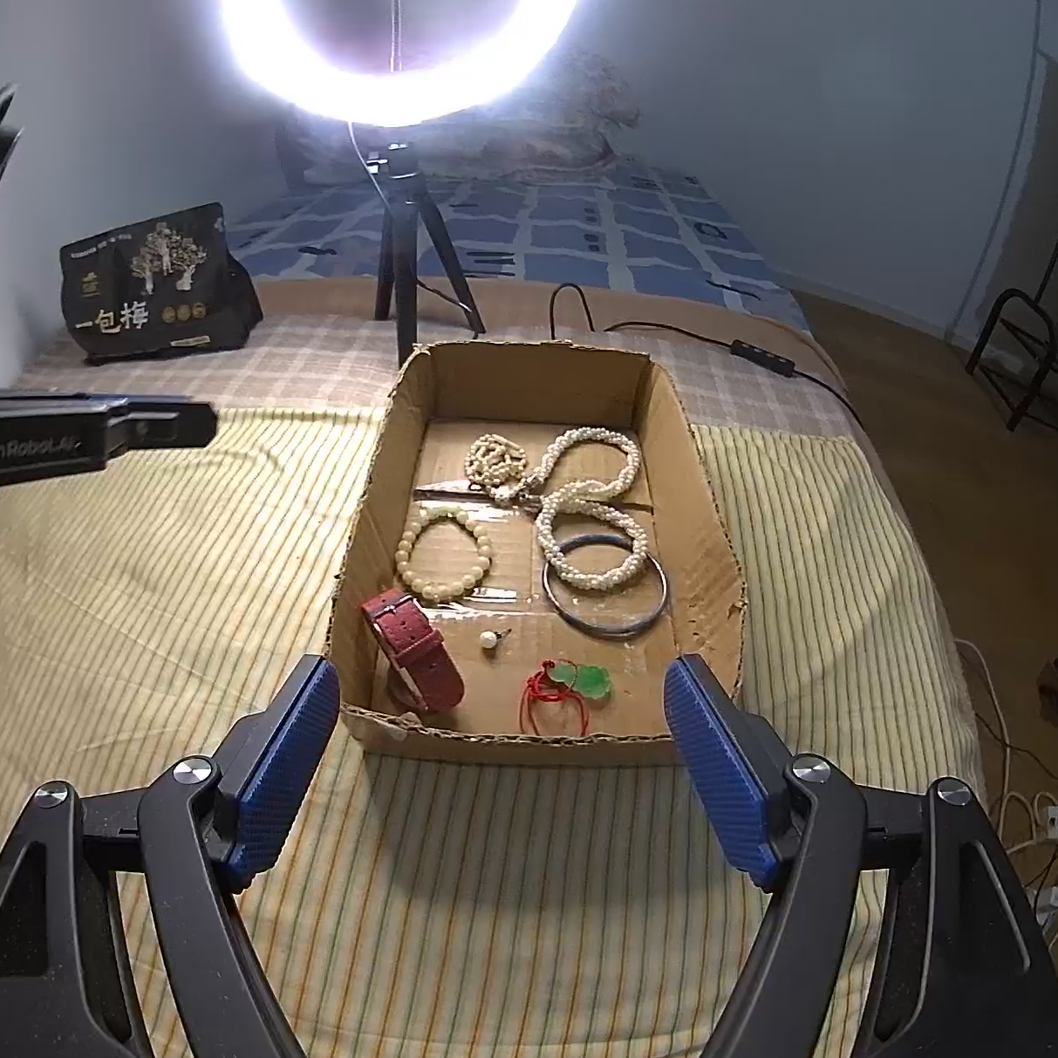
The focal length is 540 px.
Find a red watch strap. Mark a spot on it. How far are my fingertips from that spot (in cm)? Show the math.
Where the fingertips would meet: at (506, 668), depth ≈ 12.9 cm
Red watch strap: at (418, 648), depth ≈ 20.6 cm
Forward = object depth − fingertip depth = 20.6 − 12.9 = 7.7 cm
Right of the fingertips ≈ -3.4 cm
Down from the fingertips ≈ 1.4 cm
Total distance = √(forward² + right² + down²) = √(7.7² + (-3.4)² + 1.4²) = 8.5 cm
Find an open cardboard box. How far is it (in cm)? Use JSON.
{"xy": [713, 551], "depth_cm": 25.4}
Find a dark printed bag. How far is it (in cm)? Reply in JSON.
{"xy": [151, 289], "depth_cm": 42.9}
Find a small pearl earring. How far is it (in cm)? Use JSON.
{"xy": [488, 641], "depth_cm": 26.4}
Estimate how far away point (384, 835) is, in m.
0.207
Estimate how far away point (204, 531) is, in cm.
31.9
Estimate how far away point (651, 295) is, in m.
0.568
